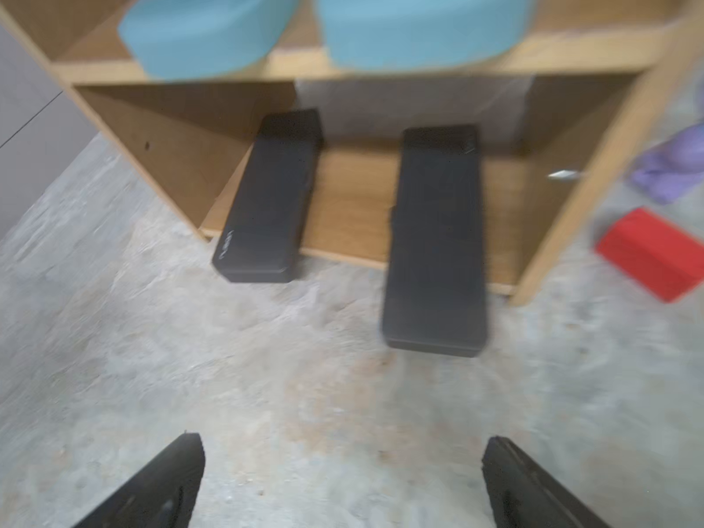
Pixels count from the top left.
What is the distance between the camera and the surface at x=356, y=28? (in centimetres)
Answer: 10.7 centimetres.
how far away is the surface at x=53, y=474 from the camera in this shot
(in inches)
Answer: 9.3 inches.
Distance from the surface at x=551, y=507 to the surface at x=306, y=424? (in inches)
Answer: 7.2 inches.
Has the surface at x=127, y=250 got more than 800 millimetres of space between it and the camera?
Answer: Nope.
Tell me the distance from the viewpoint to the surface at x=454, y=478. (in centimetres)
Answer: 18.9 centimetres.
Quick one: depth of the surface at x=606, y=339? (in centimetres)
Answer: 21.4 centimetres.
